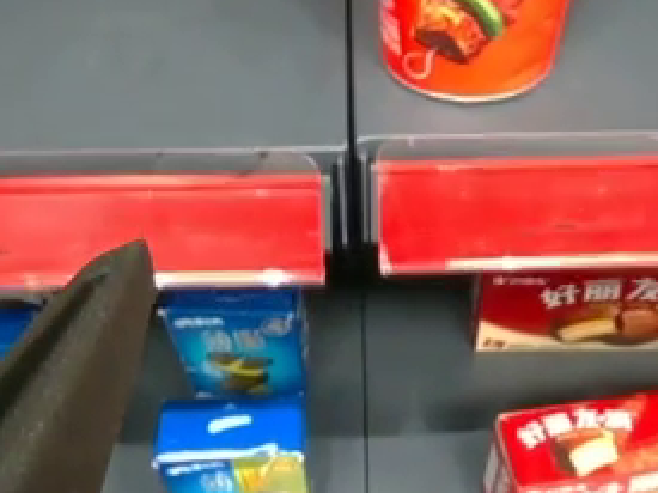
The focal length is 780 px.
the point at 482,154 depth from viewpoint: 28 centimeters
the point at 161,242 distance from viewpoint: 29 centimeters
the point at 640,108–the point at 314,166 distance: 12 centimeters
